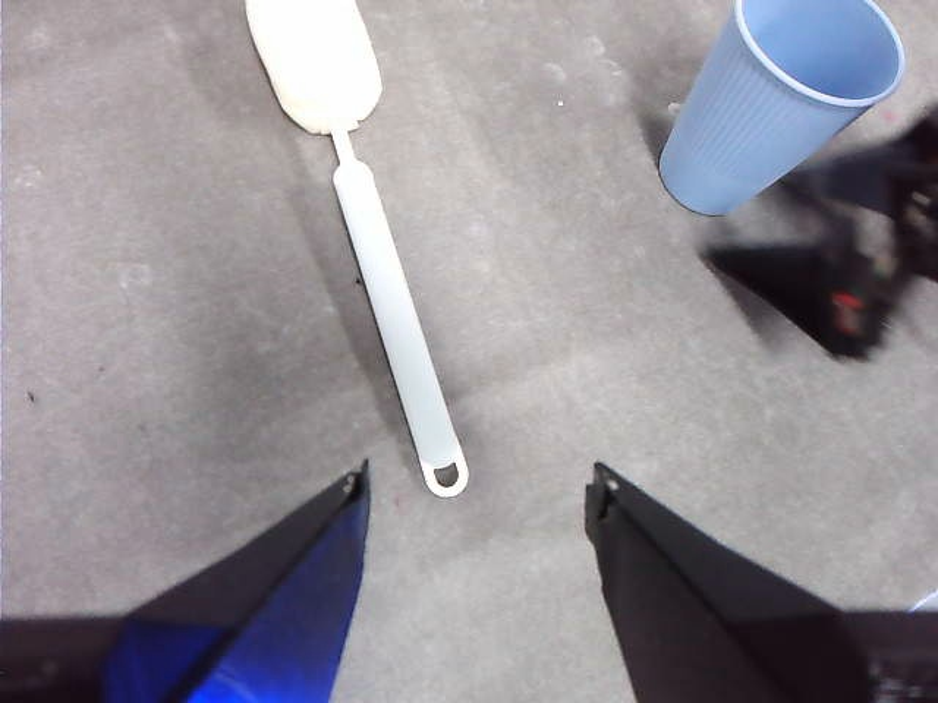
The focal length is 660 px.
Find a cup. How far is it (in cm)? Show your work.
Pixel: (777, 103)
Edge pixels: (721, 31), (814, 152)
Apparent span = sqrt((814 - 721)**2 + (152 - 31)**2) = 153 px
True span ~ 6.9 cm
Distance from the camera = focal length * true span / apparent span = 660 * 6.9 / 153 = 29.8 cm
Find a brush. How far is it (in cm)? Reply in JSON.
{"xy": [384, 280], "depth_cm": 30.8}
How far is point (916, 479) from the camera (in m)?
0.34
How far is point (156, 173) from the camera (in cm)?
32.8
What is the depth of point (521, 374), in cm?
32.5
